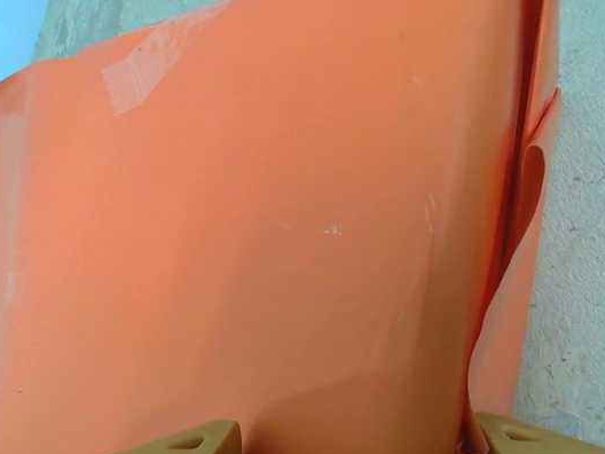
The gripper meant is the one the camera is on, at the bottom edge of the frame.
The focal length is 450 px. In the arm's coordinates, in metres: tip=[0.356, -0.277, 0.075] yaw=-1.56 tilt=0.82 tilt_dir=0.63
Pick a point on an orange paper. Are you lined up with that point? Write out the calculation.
Orange paper: at (264, 209)
Where the gripper would land if lowered vertically: (351, 435)
Error right in the image: about -0.013 m
Error up in the image: about 0.047 m
Image right, in the arm's axes = (cos(yaw), sin(yaw)) = (cos(-1.56), sin(-1.56)) = (0.011, -1.000)
Image up, in the arm's axes = (-sin(yaw), cos(yaw)) = (1.000, 0.011)
Move = error right * image right + error up * image up = -0.013 * (0.011, -1.000) + 0.047 * (1.000, 0.011) = (0.047, 0.014) m
Goal = tip + move = (0.356, -0.277) + (0.047, 0.014) = (0.403, -0.263) m
Distance to move = sqrt(0.047^2 + 0.014^2) = 0.049 m
Lined up (within 0.02 m)? 0.049 >= 0.02, so no
